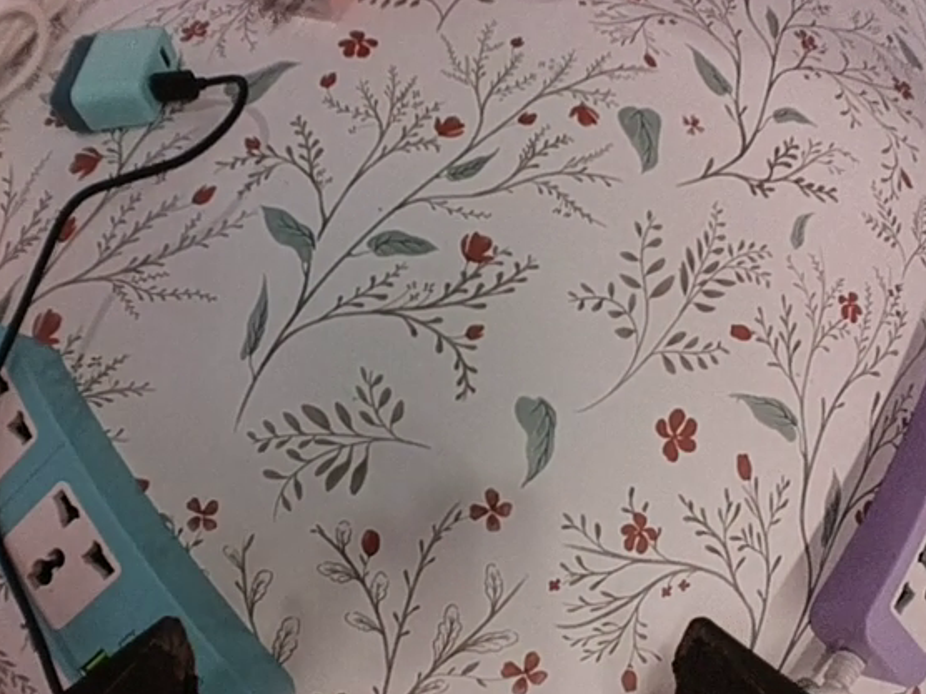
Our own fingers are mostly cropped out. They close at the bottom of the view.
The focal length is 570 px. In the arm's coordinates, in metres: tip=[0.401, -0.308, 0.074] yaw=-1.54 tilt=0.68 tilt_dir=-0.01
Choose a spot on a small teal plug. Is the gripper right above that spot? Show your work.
Small teal plug: at (102, 92)
Going straight down, the gripper lands at: (427, 597)
Error right in the image: about -0.130 m
Error up in the image: about 0.178 m
Image right, in the arm's axes = (cos(yaw), sin(yaw)) = (cos(-1.54), sin(-1.54)) = (0.031, -1.000)
Image up, in the arm's axes = (-sin(yaw), cos(yaw)) = (1.000, 0.031)
Move = error right * image right + error up * image up = -0.130 * (0.031, -1.000) + 0.178 * (1.000, 0.031) = (0.174, 0.136) m
Target = tip + move = (0.401, -0.308) + (0.174, 0.136) = (0.575, -0.172) m
Distance to move = sqrt(0.174^2 + 0.136^2) = 0.221 m
Lined up (within 0.02 m)? 0.221 >= 0.02, so no
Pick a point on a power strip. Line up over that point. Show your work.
Power strip: at (102, 566)
Going straight down, the gripper lands at: (427, 597)
Error right in the image: about -0.094 m
Error up in the image: about 0.007 m
Image right, in the arm's axes = (cos(yaw), sin(yaw)) = (cos(-1.54), sin(-1.54)) = (0.031, -1.000)
Image up, in the arm's axes = (-sin(yaw), cos(yaw)) = (1.000, 0.031)
Move = error right * image right + error up * image up = -0.094 * (0.031, -1.000) + 0.007 * (1.000, 0.031) = (0.004, 0.094) m
Target = tip + move = (0.401, -0.308) + (0.004, 0.094) = (0.405, -0.214) m
Distance to move = sqrt(0.004^2 + 0.094^2) = 0.094 m
Lined up already (within 0.02 m)? 0.094 >= 0.02, so no
